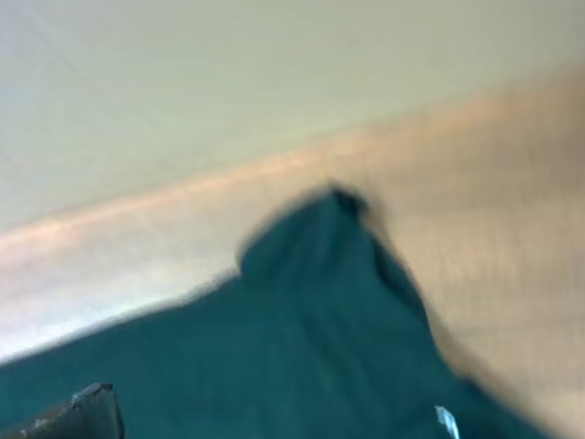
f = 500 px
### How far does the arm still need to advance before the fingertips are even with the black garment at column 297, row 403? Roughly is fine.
Approx. 23 cm

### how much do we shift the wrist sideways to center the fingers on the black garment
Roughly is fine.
6 cm to the left

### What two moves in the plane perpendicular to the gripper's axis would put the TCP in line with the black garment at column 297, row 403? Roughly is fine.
6 cm to the left / 22 cm down

